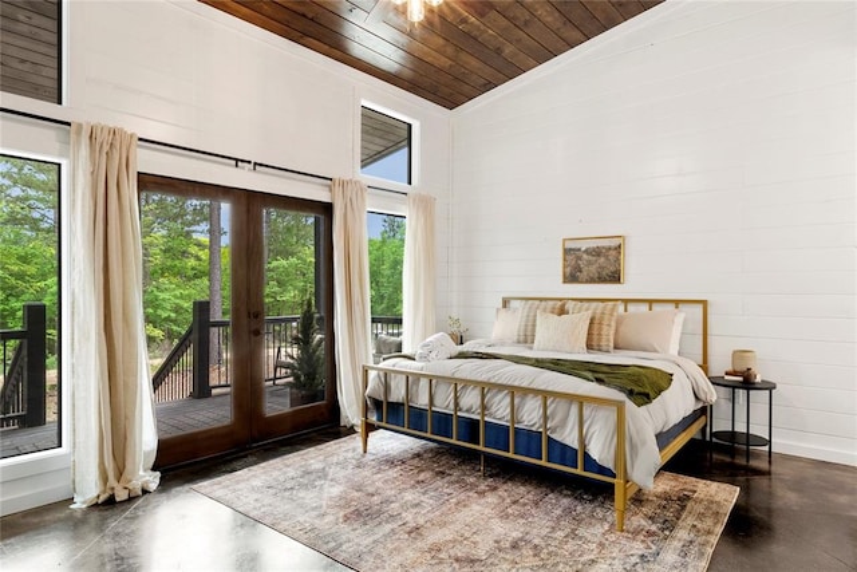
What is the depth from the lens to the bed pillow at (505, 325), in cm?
480.5
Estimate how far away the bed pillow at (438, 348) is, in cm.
374.8
